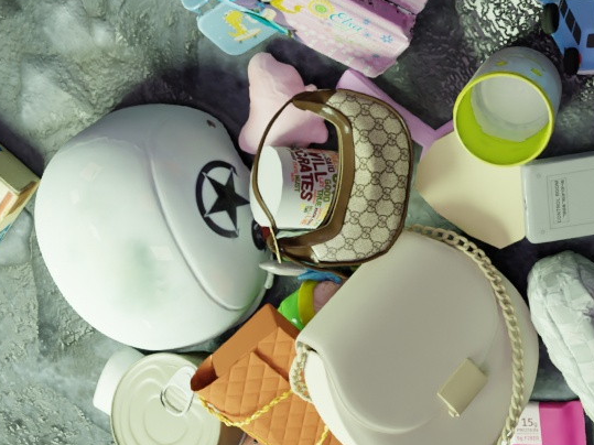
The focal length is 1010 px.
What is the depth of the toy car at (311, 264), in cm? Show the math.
Edge pixels: (269, 248), (359, 266)
Real span ≈ 9.1 cm
Span in pixels = √((359 - 269)² + (266 - 248)²) = 92 px
Distance from the camera = focal length · real span / span in pixels = 1010 · 9.1 / 92 = 99.9 cm
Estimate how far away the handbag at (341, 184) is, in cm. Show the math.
Edge pixels: (331, 89), (331, 271)
Real span ≈ 16.2 cm
Span in pixels = 271 - 89 = 182 px
Distance from the camera = focal length · real span / span in pixels = 1010 · 16.2 / 182 = 89.9 cm
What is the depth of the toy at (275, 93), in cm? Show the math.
Edge pixels: (255, 54), (254, 153)
Real span ≈ 9.6 cm
Span in pixels = √((255 - 254)² + (153 - 54)²) = 99 px
Distance from the camera = focal length · real span / span in pixels = 1010 · 9.6 / 99 = 97.9 cm
